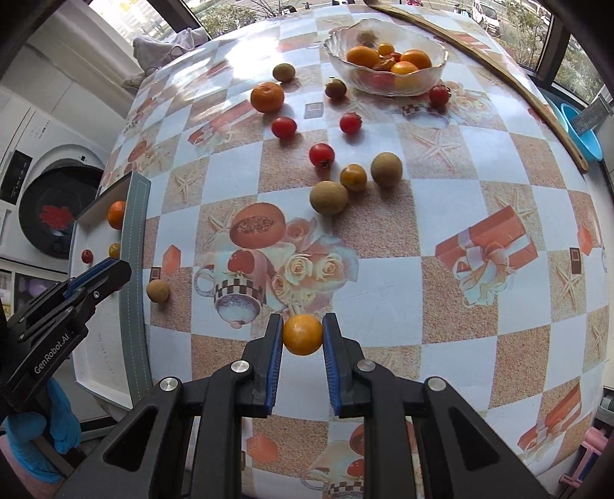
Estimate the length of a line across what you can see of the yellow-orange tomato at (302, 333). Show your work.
Real size ≈ 2.1 cm
Edge pixels: (302, 313), (302, 356)
Apparent size = 356 - 313 = 43 px
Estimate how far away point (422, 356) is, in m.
0.142
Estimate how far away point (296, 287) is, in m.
0.178
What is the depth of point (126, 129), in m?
0.342
